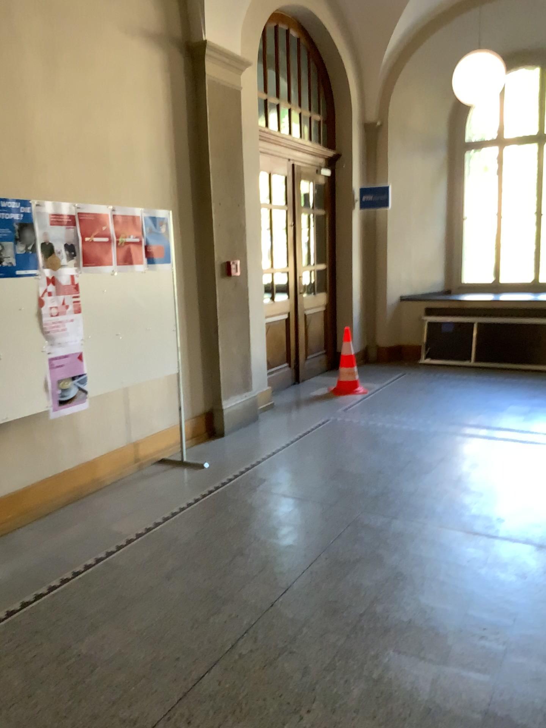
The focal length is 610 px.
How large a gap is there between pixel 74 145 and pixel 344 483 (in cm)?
291

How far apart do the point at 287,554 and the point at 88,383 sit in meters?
1.63

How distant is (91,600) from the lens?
9.49 feet

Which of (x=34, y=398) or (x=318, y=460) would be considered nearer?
(x=34, y=398)

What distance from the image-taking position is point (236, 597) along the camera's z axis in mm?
2885

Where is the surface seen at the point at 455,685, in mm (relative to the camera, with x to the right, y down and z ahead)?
(682, 1227, 2268)

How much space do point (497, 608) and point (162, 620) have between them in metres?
1.51

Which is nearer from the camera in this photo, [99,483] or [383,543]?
[383,543]

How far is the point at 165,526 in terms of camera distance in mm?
3676

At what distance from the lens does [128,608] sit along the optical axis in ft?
9.23

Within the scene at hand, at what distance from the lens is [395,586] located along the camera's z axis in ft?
9.64

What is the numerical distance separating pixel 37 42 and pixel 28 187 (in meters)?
0.87

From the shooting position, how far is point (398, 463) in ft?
15.1

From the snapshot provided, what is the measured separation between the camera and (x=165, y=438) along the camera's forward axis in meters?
4.97

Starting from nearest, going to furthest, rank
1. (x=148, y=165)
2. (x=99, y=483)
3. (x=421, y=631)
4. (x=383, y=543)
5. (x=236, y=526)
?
1. (x=421, y=631)
2. (x=383, y=543)
3. (x=236, y=526)
4. (x=99, y=483)
5. (x=148, y=165)

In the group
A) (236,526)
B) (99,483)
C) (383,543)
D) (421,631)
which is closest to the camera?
(421,631)

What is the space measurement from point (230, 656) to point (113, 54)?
3.86 m

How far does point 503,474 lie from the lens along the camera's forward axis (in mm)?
4336

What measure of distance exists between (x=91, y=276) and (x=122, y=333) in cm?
47

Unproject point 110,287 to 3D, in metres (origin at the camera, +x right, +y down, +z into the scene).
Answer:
(-1.05, -0.45, 3.99)

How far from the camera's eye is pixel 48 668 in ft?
7.92

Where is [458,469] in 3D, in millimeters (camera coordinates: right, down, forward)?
(1368, 832, 4477)
